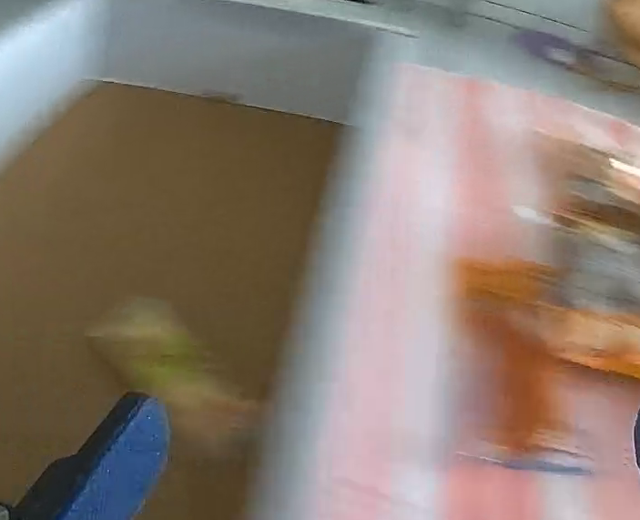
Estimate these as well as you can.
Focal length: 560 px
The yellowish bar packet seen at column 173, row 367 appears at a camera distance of 11.1 in.
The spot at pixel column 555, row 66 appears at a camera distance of 81.6 in.
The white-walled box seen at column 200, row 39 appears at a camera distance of 17.9 in.
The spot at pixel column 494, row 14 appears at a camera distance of 98.4 in.
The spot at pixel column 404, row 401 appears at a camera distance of 11.6 in.
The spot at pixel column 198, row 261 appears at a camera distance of 13.3 in.
